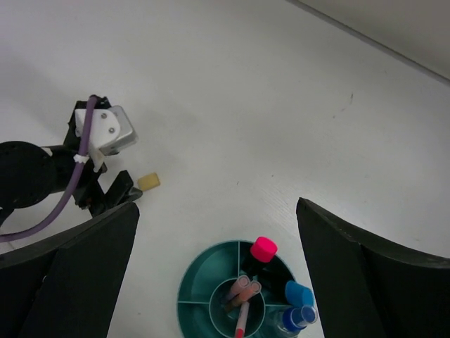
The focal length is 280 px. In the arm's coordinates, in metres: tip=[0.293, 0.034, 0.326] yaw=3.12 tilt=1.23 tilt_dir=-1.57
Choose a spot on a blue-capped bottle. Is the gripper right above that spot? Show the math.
Blue-capped bottle: at (283, 323)
Where the gripper would land: (234, 245)
Offset right in the image ≈ 0.052 m
Offset up in the image ≈ -0.085 m
Image right, in the arm's axes = (cos(yaw), sin(yaw)) = (cos(3.12), sin(3.12)) = (-1.000, 0.022)
Image up, in the arm's axes = (-sin(yaw), cos(yaw)) = (-0.022, -1.000)
Move = offset right * image right + offset up * image up = 0.052 * (-1.000, 0.022) + (-0.085) * (-0.022, -1.000) = (-0.050, 0.086) m
Target = tip + move = (0.293, 0.034) + (-0.050, 0.086) = (0.243, 0.120) m
Distance to move = sqrt((-0.050)^2 + 0.086^2) = 0.099 m
Lined up (within 0.02 m)? 0.099 >= 0.02, so no
